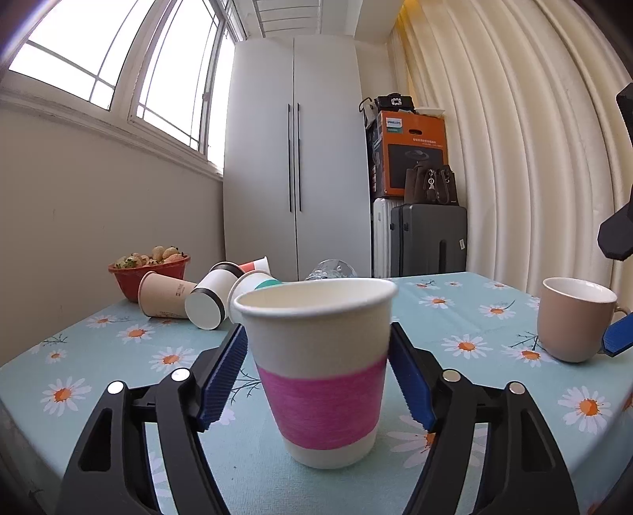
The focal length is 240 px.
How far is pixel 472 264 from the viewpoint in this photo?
1.10m

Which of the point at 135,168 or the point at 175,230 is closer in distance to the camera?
the point at 135,168

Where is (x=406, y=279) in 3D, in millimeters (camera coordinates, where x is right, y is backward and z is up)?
(197, -518, -31)

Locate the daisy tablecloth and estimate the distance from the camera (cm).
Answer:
(474, 317), 28.2 cm

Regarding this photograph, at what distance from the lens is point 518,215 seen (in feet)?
2.48

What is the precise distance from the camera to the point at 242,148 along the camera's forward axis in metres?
1.52

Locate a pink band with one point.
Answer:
(323, 411)

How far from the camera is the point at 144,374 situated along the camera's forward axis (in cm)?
17.2

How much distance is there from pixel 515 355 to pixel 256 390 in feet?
0.81

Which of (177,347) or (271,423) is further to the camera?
(177,347)

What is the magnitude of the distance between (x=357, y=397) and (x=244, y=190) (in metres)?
1.67

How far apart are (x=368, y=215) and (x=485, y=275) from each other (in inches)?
34.30

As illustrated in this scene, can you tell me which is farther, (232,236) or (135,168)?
(232,236)

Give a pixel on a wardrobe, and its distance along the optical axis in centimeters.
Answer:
(297,158), 154.1 centimeters

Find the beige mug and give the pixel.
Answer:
(573,317)

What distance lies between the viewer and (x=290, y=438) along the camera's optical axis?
97 mm

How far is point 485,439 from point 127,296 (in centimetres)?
54.6

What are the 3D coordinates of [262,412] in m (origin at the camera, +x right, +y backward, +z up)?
(-0.039, -0.147, -0.104)

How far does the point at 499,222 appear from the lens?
2.871 feet

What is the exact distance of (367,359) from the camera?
86 mm

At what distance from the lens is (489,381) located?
149 mm
